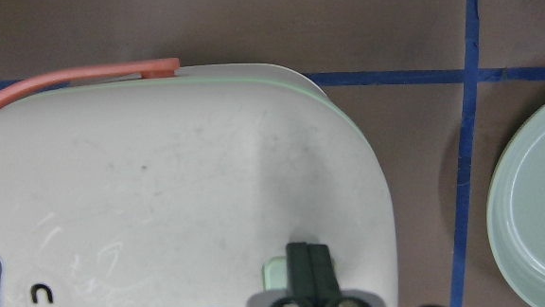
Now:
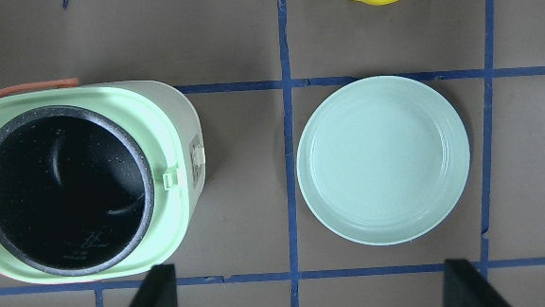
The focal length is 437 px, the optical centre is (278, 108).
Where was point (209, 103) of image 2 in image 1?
[349, 102]
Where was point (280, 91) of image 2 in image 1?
[459, 86]
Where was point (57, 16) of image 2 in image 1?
out of view
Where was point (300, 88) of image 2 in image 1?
[492, 83]
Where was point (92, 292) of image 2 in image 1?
out of view
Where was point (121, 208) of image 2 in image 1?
hidden
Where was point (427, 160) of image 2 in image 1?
out of view
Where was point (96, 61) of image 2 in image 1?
[176, 31]
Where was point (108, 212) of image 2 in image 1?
hidden
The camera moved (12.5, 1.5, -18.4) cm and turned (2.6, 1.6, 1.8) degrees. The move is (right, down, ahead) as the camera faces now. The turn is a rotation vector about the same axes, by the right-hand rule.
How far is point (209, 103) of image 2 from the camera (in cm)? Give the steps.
In image 1: (349, 102)
Lens distortion: small
With the camera's turn undone = (349, 102) rotated by (-2.6, -1.6, -1.8) degrees = (337, 120)
Disparity in x = 337 − 209 = 128 px
Pixels from centre = 337 − 278 = 59 px
Depth = (focal length × move right − pixels from centre × move ahead) / disparity = (437 × 12.5 − 59 × (-18.4)) / 128 = (5462.5 − (-1085.6)) / 128 = 6548.1 / 128 = 51.2 cm
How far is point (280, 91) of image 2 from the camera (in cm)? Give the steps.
In image 1: (459, 86)
Lens distortion: small
With the camera's turn undone = (459, 86) rotated by (-2.6, -1.6, -1.8) degrees = (444, 101)
Disparity in x = 444 − 280 = 164 px
Pixels from centre = 444 − 278 = 166 px
Depth = (focal length × move right − pixels from centre × move ahead) / disparity = (437 × 12.5 − 166 × (-18.4)) / 164 = (5462.5 − (-3054.4)) / 164 = 8516.9 / 164 = 51.9 cm
